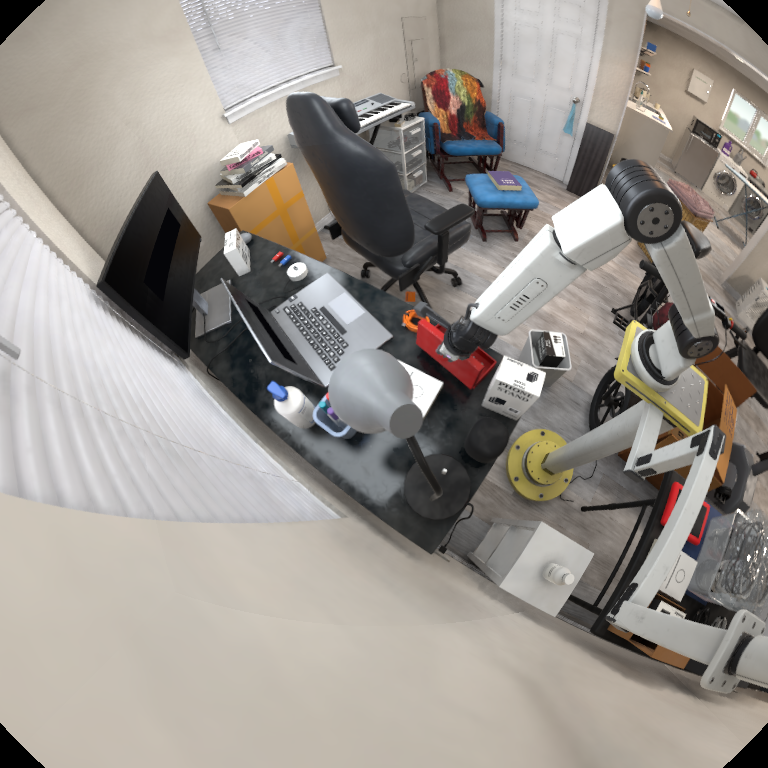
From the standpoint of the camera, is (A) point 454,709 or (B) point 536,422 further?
(B) point 536,422

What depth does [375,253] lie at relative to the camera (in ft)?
4.230

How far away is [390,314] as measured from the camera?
0.895m

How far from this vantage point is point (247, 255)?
106.9 centimetres

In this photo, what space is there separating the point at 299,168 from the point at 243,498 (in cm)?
216.1

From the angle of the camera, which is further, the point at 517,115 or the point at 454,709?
the point at 517,115

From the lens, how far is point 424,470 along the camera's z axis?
1.233 ft

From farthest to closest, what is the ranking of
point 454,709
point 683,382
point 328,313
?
point 328,313
point 683,382
point 454,709

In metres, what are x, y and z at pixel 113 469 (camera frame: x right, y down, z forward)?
(-0.194, 0.061, 0.155)

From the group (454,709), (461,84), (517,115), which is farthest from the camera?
(517,115)

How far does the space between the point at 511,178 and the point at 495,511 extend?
2085mm

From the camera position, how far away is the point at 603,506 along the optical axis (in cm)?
104.8

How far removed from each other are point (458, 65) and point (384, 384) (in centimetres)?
341.8

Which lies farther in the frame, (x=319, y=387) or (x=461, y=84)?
(x=461, y=84)

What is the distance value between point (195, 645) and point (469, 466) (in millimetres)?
690

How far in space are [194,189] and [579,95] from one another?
3.031 m

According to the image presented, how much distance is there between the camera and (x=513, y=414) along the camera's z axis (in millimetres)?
706

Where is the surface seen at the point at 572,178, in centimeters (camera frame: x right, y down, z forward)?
(178.9, -195.1, 208.5)

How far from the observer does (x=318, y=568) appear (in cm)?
25.3

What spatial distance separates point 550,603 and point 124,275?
1.393m

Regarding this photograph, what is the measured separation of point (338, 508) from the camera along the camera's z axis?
631 millimetres

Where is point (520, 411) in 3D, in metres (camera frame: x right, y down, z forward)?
(0.320, 0.064, 0.673)

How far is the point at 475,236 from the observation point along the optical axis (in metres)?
2.020
